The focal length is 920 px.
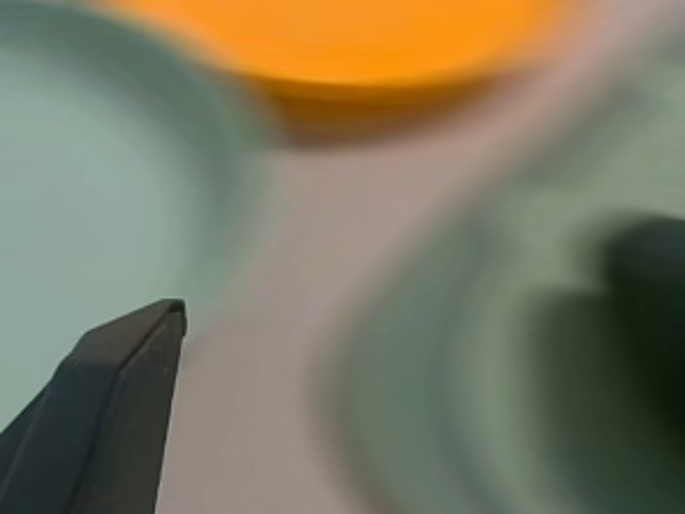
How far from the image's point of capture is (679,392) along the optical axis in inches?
7.90

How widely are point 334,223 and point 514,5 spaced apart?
14.3 centimetres

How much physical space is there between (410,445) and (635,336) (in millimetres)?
63

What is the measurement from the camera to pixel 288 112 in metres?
0.325

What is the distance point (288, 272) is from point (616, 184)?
0.118 metres

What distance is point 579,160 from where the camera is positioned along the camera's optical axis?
318mm

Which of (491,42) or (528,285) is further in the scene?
(491,42)

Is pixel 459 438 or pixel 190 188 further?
pixel 190 188

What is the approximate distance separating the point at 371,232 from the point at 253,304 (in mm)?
47

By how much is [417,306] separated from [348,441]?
0.051 metres

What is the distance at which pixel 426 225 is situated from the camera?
29.3 cm

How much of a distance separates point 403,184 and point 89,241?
0.104 metres

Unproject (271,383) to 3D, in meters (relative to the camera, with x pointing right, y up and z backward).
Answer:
(-0.020, -0.034, -0.248)

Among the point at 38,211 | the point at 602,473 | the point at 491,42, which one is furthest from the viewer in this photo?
the point at 491,42

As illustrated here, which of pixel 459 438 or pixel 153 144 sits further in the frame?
pixel 153 144

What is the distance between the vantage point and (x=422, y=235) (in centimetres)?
29.0

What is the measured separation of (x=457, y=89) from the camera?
0.328m

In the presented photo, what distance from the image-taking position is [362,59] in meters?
0.349

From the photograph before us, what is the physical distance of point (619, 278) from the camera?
222mm

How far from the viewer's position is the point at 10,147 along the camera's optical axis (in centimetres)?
30.3

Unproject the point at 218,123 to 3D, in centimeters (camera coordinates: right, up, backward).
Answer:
(-3.9, 4.2, -29.1)

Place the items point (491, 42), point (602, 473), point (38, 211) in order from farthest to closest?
point (491, 42) → point (38, 211) → point (602, 473)

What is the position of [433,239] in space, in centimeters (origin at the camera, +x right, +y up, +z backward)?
(2.9, 0.5, -28.8)
